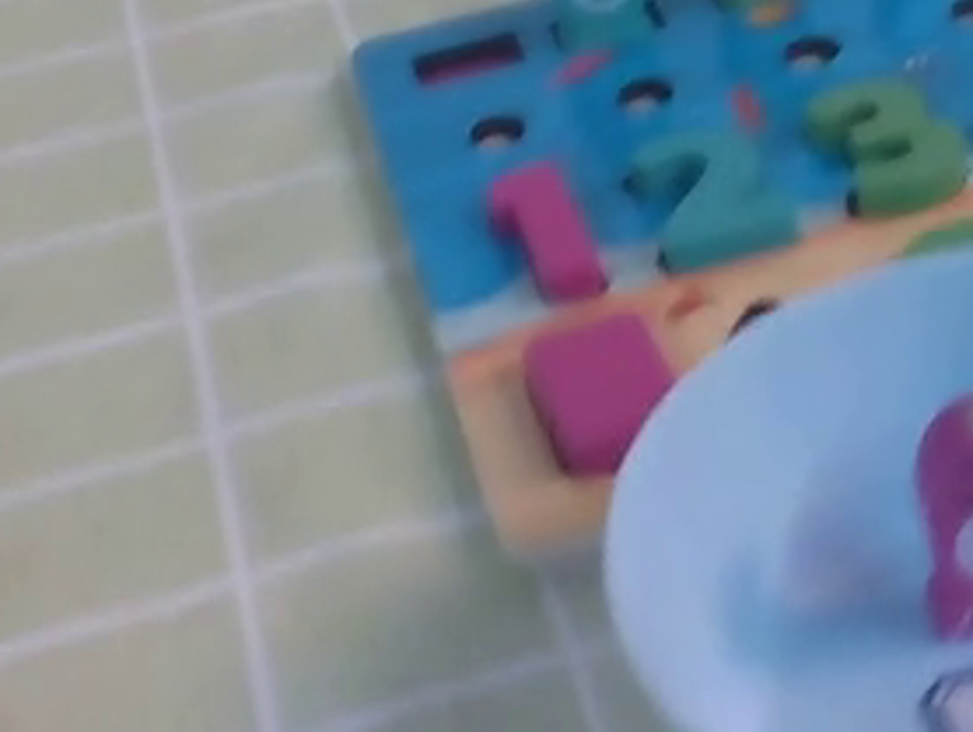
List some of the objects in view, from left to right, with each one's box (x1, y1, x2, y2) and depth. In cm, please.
- pink square block: [522, 312, 676, 476]; 36.5 cm
- green number three: [808, 81, 970, 217]; 40.8 cm

